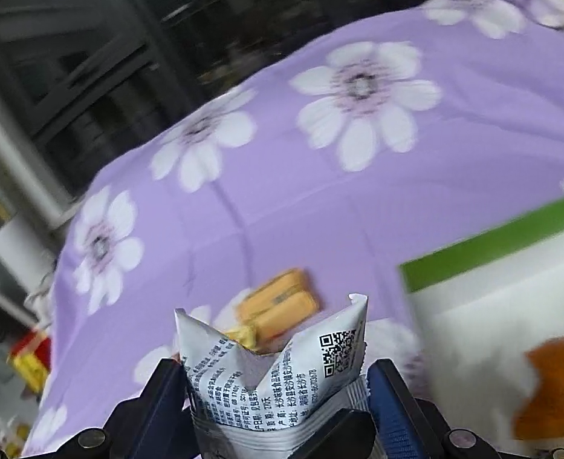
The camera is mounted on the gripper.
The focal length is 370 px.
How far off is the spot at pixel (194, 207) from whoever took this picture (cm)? About 64 centimetres
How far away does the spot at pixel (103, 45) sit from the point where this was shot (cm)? About 110 centimetres
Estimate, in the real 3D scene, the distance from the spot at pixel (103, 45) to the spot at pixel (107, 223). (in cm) About 80 centimetres
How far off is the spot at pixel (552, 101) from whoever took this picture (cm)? About 43 centimetres
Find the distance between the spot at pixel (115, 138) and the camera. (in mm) About 1301 millimetres
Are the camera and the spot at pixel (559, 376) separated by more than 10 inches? No
